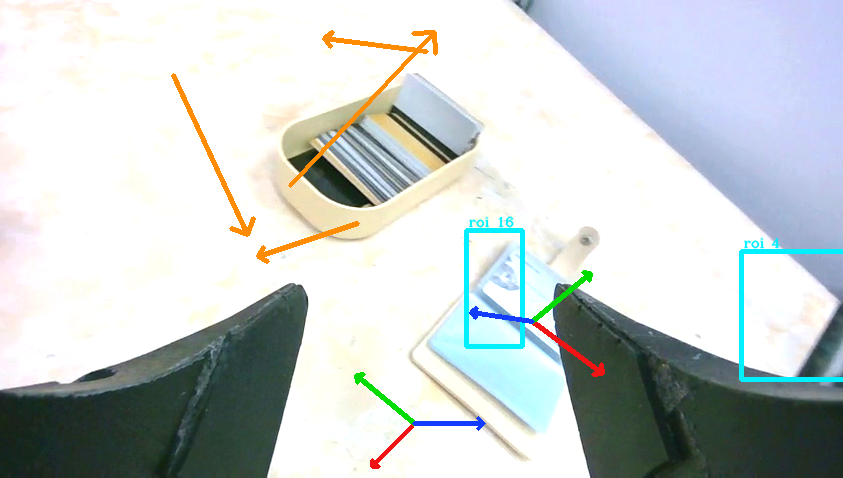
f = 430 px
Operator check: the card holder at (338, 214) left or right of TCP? left
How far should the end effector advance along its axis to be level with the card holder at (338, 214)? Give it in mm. about 128 mm
